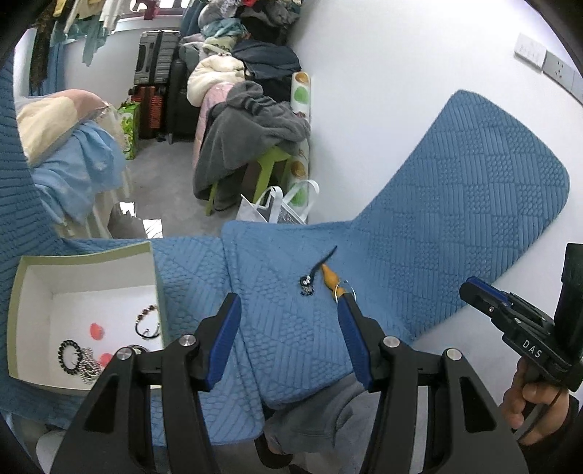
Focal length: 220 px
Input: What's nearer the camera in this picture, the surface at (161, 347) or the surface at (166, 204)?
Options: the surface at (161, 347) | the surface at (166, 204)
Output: the surface at (161, 347)
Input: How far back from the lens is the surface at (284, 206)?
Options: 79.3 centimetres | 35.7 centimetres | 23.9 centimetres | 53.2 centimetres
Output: 79.3 centimetres
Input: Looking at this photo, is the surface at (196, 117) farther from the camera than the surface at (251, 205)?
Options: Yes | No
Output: Yes
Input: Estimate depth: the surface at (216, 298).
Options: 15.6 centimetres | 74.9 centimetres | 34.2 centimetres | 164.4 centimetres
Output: 34.2 centimetres
